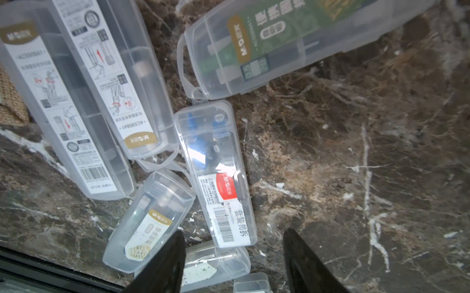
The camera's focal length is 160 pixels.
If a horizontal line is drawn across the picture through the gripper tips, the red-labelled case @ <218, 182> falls above it.
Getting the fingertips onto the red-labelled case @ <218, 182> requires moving 1 centimetre to the left, 1 centimetre up and 4 centimetres forward.
